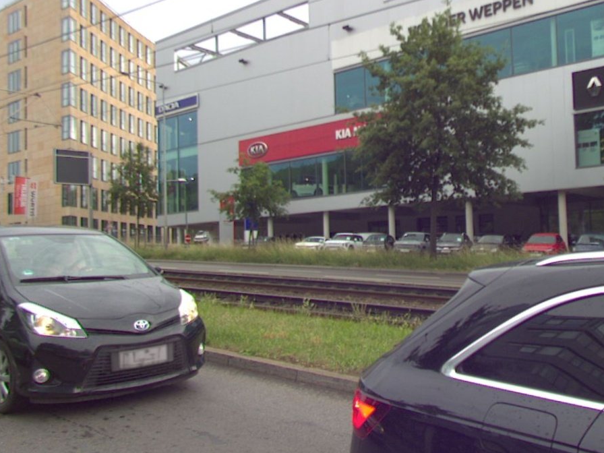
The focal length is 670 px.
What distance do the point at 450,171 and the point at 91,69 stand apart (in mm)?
61623

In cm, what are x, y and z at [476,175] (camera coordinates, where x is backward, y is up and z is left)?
(-2934, 220, -780)

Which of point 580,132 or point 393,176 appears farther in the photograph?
point 580,132

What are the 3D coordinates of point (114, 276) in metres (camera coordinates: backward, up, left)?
(-6.48, -0.45, 1.71)

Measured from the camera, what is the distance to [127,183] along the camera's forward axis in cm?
4800

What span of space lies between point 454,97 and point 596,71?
40.2 feet

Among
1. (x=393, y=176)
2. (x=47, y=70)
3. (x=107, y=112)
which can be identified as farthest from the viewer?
(x=107, y=112)

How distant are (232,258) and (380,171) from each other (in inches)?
543

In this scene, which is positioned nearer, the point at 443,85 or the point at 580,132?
the point at 443,85

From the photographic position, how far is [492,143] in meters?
27.5

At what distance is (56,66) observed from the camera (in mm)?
75422

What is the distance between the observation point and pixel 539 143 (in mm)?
36296

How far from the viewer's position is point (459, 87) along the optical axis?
28.8 meters

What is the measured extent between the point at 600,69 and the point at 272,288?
25095mm

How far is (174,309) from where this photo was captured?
618 cm

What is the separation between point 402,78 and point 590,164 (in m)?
17.8

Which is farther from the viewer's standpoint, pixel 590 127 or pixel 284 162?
pixel 284 162

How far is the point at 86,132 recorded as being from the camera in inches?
3054

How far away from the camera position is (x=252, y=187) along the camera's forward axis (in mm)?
36848

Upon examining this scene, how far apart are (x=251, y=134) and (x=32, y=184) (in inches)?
1184

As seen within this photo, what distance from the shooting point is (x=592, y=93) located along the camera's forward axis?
3403 centimetres

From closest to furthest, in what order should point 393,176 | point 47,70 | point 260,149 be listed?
point 393,176, point 260,149, point 47,70

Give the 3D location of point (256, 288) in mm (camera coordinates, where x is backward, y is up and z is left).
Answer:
(-17724, -1571, 1134)
